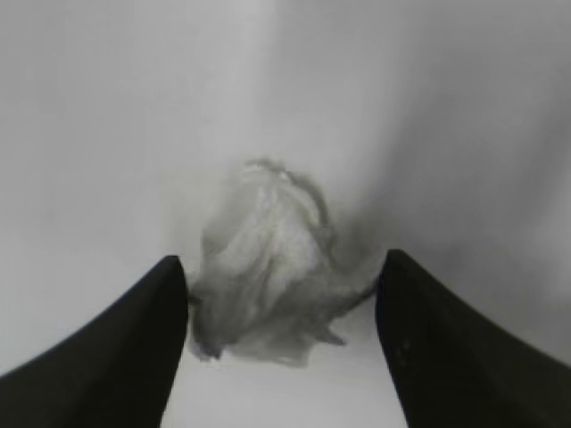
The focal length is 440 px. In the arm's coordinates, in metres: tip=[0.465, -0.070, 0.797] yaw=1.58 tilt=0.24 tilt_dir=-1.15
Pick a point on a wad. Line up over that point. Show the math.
Wad: at (272, 268)
Going straight down, the gripper lands at: (283, 289)
Offset right in the picture ≈ -0.003 m
Offset up in the picture ≈ 0.005 m
Picture right, in the arm's axes = (cos(yaw), sin(yaw)) = (cos(1.58), sin(1.58)) = (-0.009, 1.000)
Picture up, in the arm's axes = (-sin(yaw), cos(yaw)) = (-1.000, -0.009)
Move = offset right × picture right + offset up × picture up = -0.003 × (-0.009, 1.000) + 0.005 × (-1.000, -0.009) = (-0.005, -0.003) m
New position = tip + move = (0.465, -0.070) + (-0.005, -0.003) = (0.460, -0.073) m
Length of the move = √((-0.005)² + (-0.003)²) = 0.006 m
Lined up before the move (within 0.02 m)? 0.006 < 0.02, so yes
